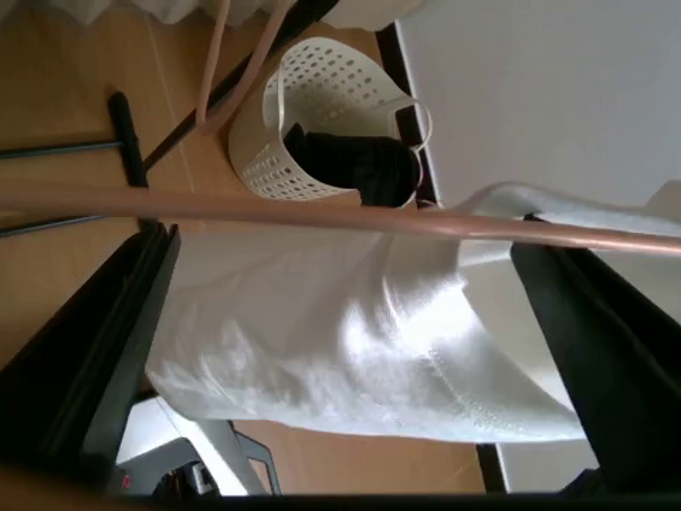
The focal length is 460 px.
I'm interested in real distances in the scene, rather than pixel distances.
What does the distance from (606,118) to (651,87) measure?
0.113m

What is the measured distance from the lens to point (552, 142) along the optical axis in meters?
1.332

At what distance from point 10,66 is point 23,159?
216 millimetres

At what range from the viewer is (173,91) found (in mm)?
1204

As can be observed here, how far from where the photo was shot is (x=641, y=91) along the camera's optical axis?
1140 mm

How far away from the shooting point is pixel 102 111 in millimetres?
1088

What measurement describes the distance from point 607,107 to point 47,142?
1361 mm

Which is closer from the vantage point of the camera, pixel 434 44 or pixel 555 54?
pixel 555 54

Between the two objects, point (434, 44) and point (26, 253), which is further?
point (434, 44)

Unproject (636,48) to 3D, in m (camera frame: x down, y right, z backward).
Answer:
(-0.489, 0.698, -1.130)

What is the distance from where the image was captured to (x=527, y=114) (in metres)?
1.369

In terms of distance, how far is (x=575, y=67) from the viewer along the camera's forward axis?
1238 millimetres

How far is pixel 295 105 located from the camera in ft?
4.425

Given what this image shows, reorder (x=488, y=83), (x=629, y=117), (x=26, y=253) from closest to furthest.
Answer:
(x=26, y=253) → (x=629, y=117) → (x=488, y=83)

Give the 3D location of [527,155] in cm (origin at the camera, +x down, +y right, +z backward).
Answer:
(-29.6, 54.9, -139.9)

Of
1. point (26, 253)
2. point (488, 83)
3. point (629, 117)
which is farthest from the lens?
point (488, 83)

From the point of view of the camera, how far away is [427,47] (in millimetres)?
1575

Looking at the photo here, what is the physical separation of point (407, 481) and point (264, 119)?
122.2 centimetres

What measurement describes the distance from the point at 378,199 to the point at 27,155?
83.2cm

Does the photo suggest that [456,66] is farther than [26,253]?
Yes

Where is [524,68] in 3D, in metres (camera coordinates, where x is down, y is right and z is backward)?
(-0.531, 0.520, -1.342)

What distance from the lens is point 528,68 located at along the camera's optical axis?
52.40 inches

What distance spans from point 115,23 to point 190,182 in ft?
1.442
